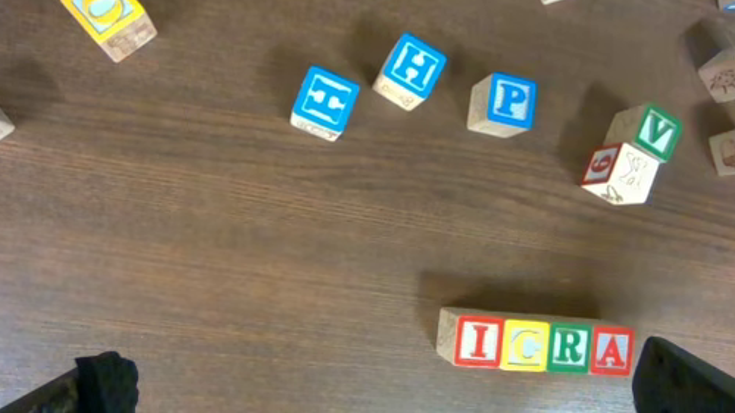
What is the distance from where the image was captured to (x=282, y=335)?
0.947ft

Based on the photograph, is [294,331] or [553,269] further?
[553,269]

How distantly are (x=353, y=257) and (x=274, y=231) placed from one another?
0.169 ft

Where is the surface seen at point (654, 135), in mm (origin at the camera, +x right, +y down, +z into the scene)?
(190, -46, 311)

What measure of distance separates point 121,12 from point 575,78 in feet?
0.950

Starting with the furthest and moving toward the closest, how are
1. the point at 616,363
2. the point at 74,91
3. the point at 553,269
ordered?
the point at 553,269 → the point at 616,363 → the point at 74,91

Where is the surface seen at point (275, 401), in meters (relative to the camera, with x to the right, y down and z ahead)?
(-0.055, 0.118, 0.286)

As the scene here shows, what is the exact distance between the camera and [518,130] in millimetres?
301

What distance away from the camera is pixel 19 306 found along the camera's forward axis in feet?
0.855

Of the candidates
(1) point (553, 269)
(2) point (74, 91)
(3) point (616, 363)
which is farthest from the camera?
(1) point (553, 269)

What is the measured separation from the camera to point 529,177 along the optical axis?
12.82 inches

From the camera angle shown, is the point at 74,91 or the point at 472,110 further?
the point at 472,110

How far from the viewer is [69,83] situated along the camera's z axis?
270mm

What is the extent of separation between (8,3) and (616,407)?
0.460m

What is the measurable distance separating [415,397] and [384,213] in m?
0.119

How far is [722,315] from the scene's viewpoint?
0.353 m

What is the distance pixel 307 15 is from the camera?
30.0 centimetres

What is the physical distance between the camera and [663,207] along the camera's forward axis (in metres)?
0.346

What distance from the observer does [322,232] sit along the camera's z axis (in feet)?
0.971

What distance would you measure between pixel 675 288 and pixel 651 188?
75 millimetres

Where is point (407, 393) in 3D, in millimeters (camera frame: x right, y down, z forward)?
(26, 119, 303)

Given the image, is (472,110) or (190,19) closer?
(190,19)
